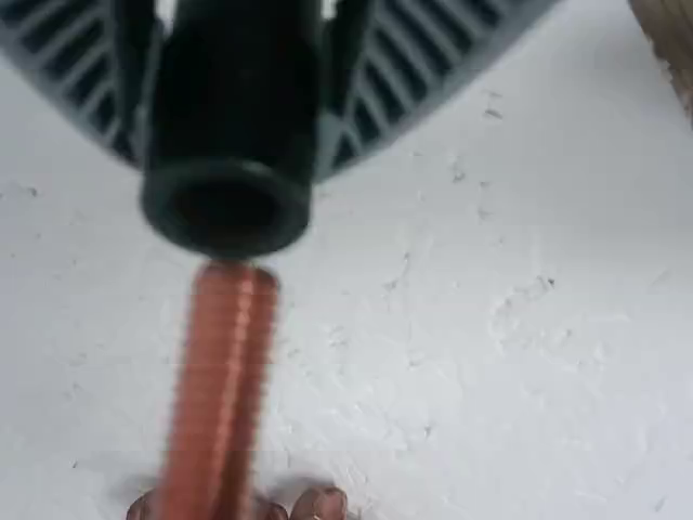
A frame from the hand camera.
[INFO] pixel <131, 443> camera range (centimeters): 22.2
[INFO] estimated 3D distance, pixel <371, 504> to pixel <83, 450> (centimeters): 13.0
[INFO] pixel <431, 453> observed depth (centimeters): 21.4
